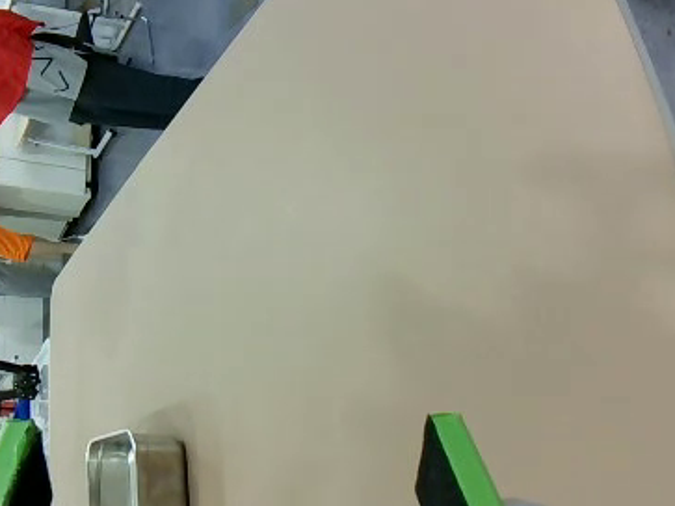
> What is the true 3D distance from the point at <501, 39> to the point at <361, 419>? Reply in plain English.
Around 238 mm, point to point.
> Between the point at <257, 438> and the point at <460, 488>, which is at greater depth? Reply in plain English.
Looks like the point at <257, 438>.
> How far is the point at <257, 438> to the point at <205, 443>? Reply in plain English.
About 101 mm.
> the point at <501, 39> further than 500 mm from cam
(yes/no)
No
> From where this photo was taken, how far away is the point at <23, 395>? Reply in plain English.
About 2248 mm.
